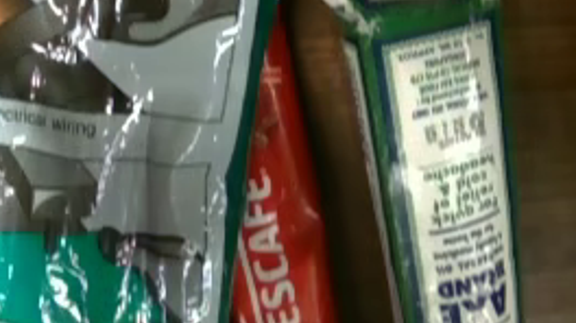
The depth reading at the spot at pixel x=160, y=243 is 0.146 m.
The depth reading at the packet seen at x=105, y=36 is 0.129 m.
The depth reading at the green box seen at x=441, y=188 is 0.140 m.
